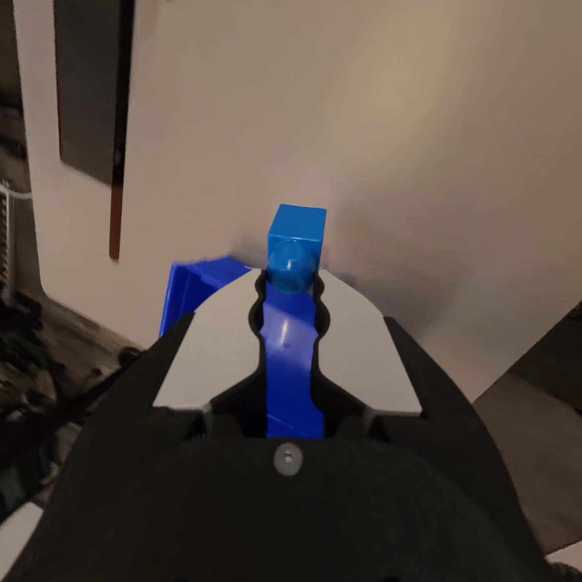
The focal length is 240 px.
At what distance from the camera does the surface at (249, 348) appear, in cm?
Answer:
7.9cm.
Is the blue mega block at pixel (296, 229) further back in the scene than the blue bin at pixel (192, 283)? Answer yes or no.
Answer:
no
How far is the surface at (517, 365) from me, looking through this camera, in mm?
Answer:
Depth: 345mm.
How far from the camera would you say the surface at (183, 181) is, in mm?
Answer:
Its depth is about 332mm.
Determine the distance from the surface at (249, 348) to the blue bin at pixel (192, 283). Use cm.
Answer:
It comes to 25.2cm.
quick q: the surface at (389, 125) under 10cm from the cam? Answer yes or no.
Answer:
no
